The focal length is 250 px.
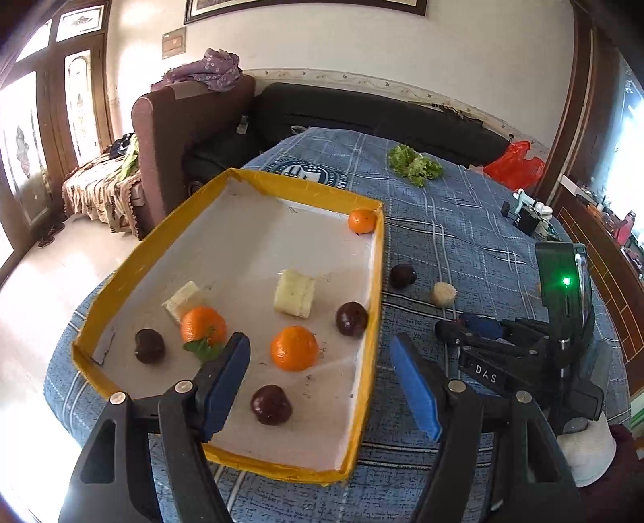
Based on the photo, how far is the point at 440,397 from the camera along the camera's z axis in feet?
0.225

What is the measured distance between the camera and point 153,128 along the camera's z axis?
84.0 centimetres

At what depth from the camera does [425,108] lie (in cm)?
124.3

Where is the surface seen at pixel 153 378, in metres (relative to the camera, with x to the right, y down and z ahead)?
(-0.135, 0.087, 0.152)

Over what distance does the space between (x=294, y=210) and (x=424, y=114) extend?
1.425 metres

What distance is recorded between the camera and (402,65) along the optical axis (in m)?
1.163

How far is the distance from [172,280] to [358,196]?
24.9 centimetres

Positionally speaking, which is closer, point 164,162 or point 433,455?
point 433,455

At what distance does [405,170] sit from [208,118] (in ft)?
4.092

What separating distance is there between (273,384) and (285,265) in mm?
129

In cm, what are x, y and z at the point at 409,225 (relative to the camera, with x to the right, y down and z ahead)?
(13.6, -6.9, 35.9)

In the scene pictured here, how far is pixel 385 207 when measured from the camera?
0.376 m

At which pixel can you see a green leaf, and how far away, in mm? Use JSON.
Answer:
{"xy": [202, 348], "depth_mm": 154}

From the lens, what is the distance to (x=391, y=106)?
1.248 m

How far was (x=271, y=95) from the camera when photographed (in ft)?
4.389

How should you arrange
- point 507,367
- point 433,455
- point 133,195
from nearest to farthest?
point 507,367 → point 433,455 → point 133,195

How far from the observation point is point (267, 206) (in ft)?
1.095

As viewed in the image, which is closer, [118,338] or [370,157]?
[118,338]
